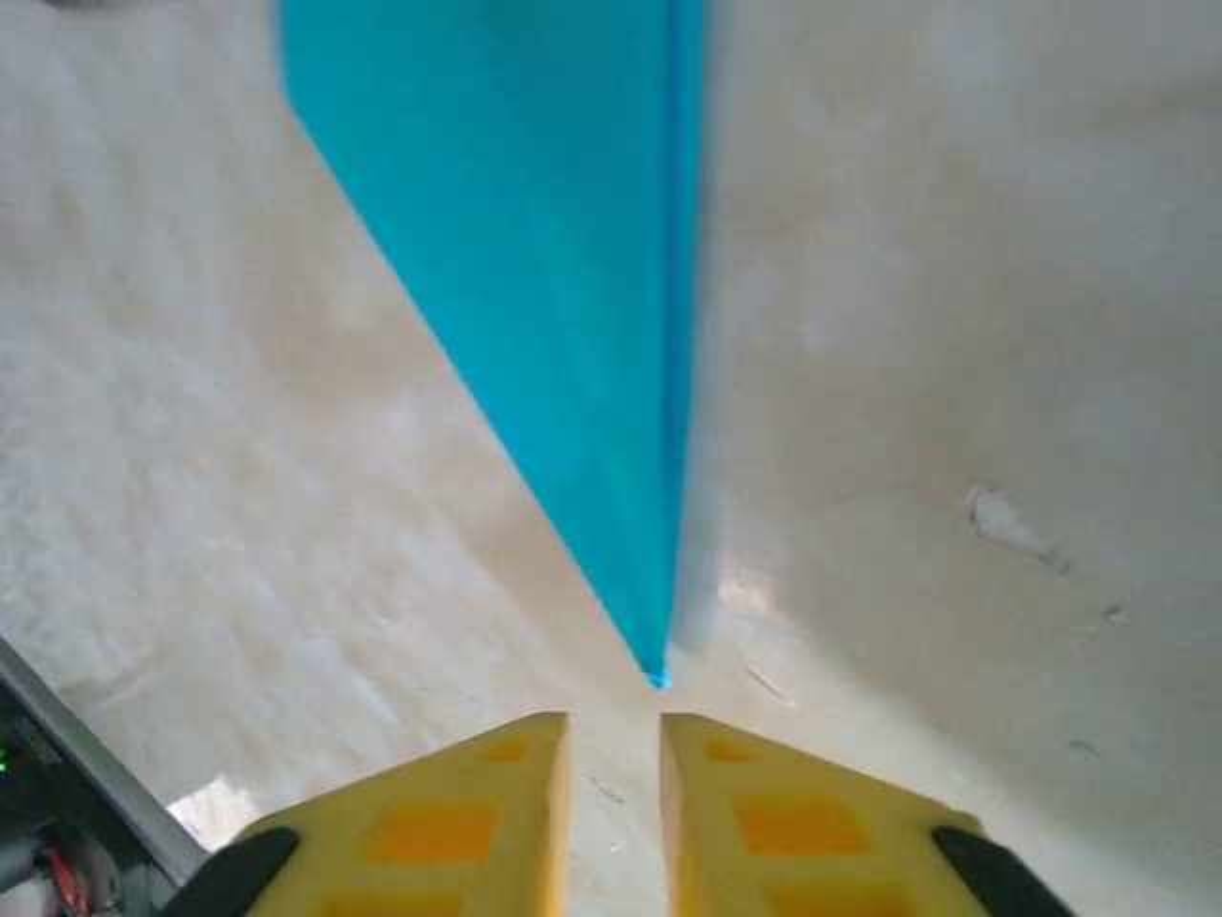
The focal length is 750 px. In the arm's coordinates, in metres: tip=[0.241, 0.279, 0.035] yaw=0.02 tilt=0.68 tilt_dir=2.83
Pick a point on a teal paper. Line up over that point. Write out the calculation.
Teal paper: at (510, 142)
Where the gripper would land: (727, 661)
Gap right in the image ≈ -0.041 m
Gap up in the image ≈ 0.078 m
Image right, in the arm's axes = (cos(yaw), sin(yaw)) = (cos(0.02), sin(0.02)) = (1.000, 0.020)
Image up, in the arm's axes = (-sin(yaw), cos(yaw)) = (-0.020, 1.000)
Move = gap right × image right + gap up × image up = -0.041 × (1.000, 0.020) + 0.078 × (-0.020, 1.000) = (-0.043, 0.077) m
Target = tip + move = (0.241, 0.279) + (-0.043, 0.077) = (0.198, 0.356) m
Length of the move = √((-0.043)² + 0.077²) = 0.088 m
Lined up to begin with (within 0.02 m)? 0.088 ≥ 0.02, so no
